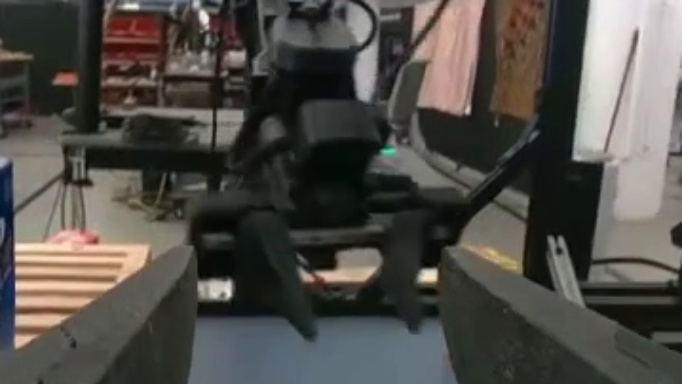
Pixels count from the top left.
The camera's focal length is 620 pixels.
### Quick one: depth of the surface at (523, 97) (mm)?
4975

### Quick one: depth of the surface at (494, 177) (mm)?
790

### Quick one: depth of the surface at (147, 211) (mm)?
3612

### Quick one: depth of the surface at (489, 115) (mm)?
5329

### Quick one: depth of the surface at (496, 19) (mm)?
5304

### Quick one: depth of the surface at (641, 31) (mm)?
4004

